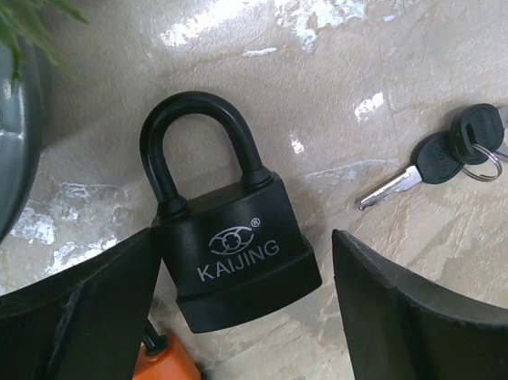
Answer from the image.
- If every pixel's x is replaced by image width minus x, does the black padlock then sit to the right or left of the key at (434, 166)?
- Right.
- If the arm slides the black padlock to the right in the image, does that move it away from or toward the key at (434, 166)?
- Toward.
